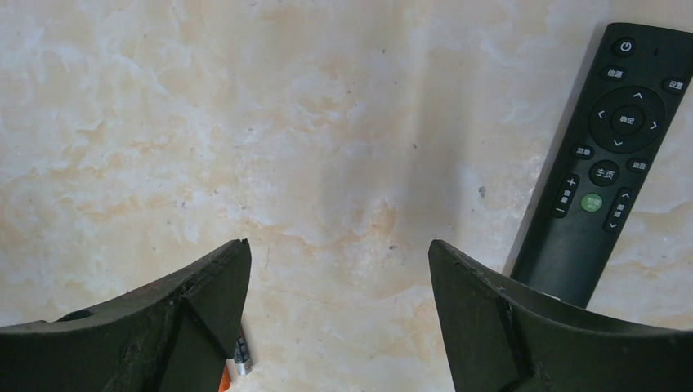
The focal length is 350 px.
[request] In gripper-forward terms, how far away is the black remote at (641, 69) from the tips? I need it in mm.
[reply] 62
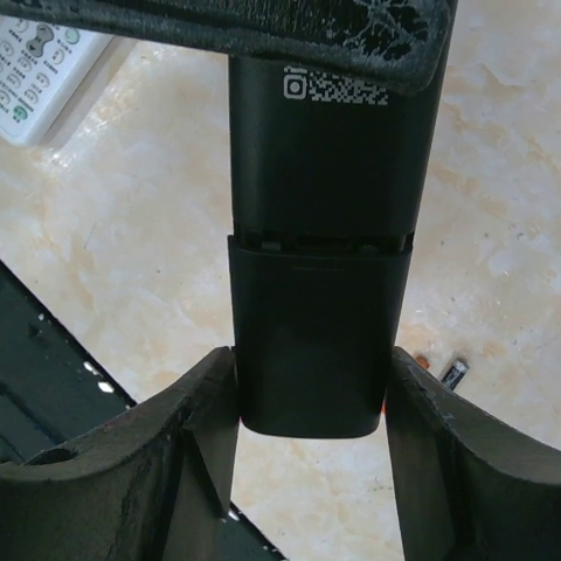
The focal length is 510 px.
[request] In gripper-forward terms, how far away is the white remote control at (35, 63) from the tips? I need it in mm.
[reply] 193
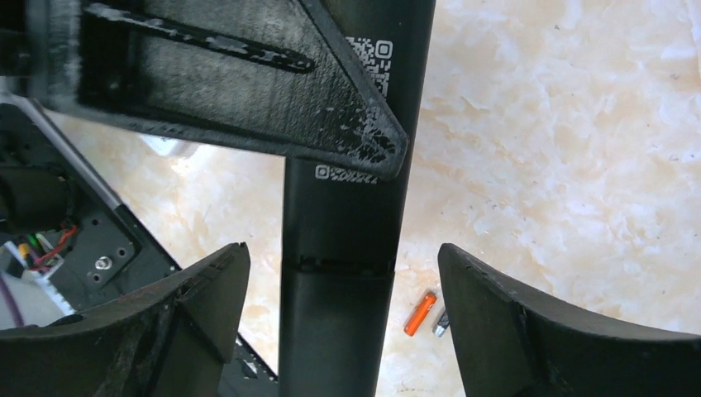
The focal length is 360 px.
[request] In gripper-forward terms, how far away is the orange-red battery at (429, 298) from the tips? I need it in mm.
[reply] 59
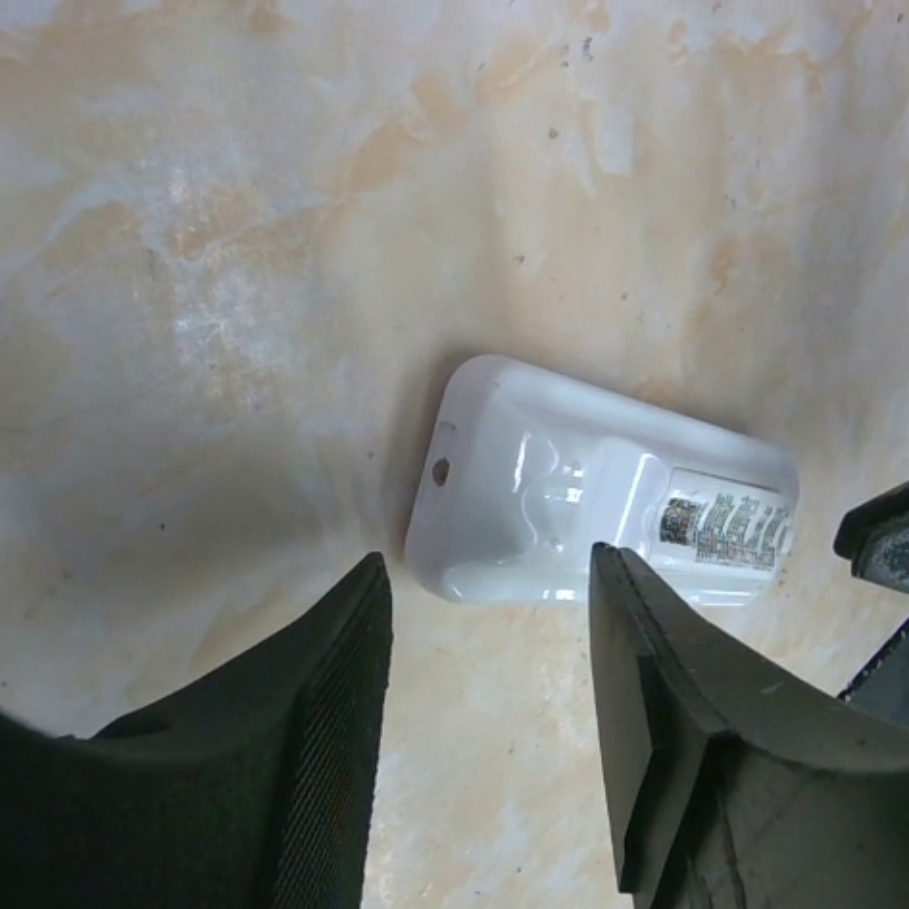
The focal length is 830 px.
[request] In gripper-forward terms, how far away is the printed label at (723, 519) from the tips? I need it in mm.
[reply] 40
